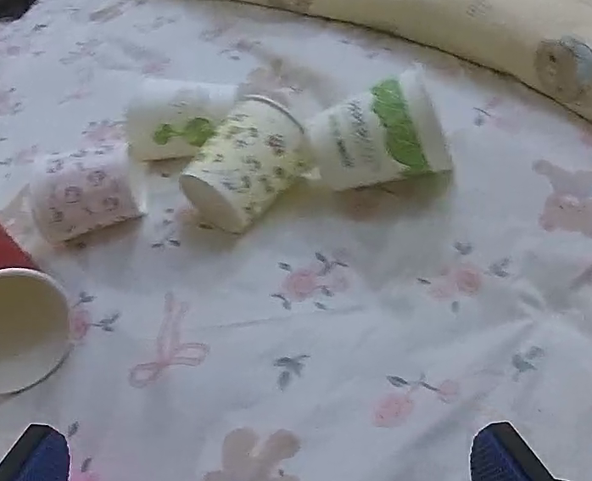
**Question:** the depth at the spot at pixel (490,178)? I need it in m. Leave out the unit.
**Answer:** 0.327

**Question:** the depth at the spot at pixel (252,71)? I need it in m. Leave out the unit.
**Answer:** 0.468

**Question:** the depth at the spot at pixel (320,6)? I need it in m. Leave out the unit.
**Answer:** 0.475

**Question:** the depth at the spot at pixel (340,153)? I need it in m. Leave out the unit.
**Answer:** 0.316

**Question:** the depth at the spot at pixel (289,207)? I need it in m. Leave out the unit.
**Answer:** 0.353

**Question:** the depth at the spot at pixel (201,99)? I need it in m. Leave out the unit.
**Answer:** 0.371

